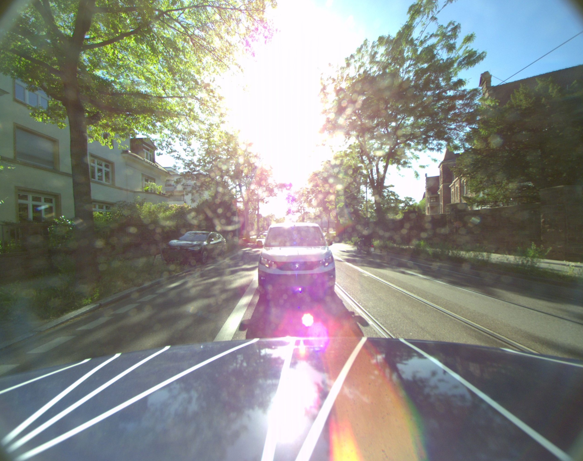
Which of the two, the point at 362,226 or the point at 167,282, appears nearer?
the point at 167,282

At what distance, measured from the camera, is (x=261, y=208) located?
141ft

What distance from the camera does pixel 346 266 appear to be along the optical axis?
9.54 m

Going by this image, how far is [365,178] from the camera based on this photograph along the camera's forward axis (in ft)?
50.7

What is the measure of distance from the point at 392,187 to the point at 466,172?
101 feet

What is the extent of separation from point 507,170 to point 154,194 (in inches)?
1047

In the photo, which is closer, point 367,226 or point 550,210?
point 550,210

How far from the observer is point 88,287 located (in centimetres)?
533

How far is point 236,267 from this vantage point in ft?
32.1

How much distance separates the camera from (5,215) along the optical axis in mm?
10147

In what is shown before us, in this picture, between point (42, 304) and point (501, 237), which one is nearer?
point (42, 304)

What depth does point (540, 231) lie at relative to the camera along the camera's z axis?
27.5 feet

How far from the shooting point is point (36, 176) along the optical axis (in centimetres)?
1147

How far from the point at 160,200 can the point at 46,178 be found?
28.5 ft

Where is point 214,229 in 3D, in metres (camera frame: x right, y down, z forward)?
(-10.47, -0.09, 28.61)

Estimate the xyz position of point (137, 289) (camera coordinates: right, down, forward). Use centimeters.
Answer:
(-440, 168, 603)

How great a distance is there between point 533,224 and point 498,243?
170 cm

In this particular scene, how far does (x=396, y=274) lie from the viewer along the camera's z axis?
755 cm

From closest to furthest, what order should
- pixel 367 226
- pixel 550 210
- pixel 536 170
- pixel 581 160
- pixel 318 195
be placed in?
pixel 550 210
pixel 581 160
pixel 536 170
pixel 367 226
pixel 318 195

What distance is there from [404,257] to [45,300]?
44.4ft

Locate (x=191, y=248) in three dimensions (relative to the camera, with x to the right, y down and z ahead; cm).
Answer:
(-466, 85, 984)

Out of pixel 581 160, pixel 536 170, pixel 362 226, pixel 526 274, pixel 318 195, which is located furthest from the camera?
pixel 318 195

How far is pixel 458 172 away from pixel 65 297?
21351mm
